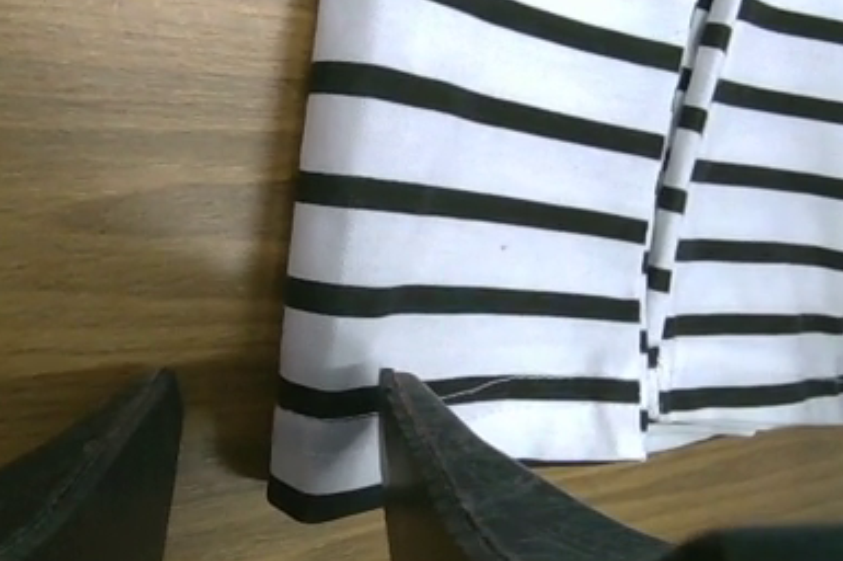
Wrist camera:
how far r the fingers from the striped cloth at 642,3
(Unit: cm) About 11.2 cm
